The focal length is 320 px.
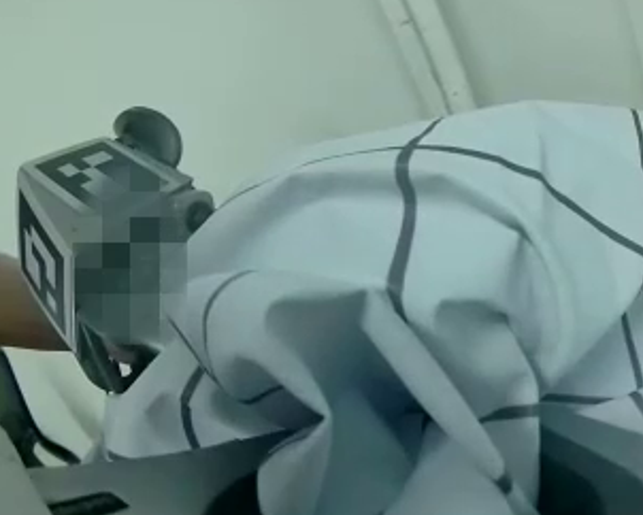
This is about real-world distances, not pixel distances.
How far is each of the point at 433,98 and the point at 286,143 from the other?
58.9cm

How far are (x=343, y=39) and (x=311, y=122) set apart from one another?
376mm

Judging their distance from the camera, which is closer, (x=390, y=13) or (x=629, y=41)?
(x=629, y=41)

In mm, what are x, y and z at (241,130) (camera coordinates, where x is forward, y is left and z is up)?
(1229, 320, 470)

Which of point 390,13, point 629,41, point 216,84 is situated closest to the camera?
point 629,41

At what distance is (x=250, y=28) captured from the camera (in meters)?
1.132

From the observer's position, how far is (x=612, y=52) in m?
0.478

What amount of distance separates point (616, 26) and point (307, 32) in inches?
43.20

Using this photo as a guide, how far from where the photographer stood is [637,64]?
1.416 ft

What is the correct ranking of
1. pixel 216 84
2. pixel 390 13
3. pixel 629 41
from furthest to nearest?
pixel 216 84
pixel 390 13
pixel 629 41

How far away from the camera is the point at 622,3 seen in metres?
0.379

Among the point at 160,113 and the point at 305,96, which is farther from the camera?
the point at 305,96

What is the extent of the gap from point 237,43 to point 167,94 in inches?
12.57

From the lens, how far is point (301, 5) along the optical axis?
3.702 feet

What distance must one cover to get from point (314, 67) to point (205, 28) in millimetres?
445

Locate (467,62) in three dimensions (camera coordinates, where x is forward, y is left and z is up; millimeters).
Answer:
(990, -496, 738)

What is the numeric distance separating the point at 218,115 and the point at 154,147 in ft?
2.094

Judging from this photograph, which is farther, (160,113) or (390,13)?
(390,13)

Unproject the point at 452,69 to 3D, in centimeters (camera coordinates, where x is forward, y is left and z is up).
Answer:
(87.5, -38.3, 61.4)

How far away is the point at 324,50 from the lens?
1188 mm

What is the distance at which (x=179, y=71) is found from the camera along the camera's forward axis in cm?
113.9

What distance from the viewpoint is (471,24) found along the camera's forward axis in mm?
854

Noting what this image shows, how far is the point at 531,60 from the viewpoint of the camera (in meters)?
0.730
